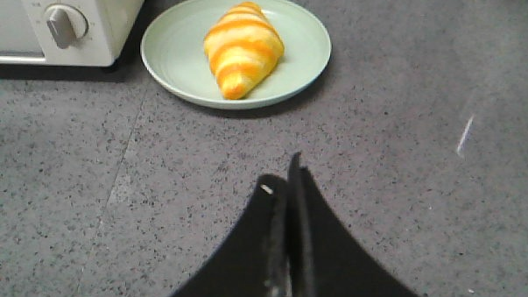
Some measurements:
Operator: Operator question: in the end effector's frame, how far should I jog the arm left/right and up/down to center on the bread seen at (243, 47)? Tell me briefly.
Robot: Move 1.5 in left and 1.5 in down.
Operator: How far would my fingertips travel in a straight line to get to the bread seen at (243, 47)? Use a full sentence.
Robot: The bread seen at (243, 47) is located 12.2 in from the end effector's fingertips.
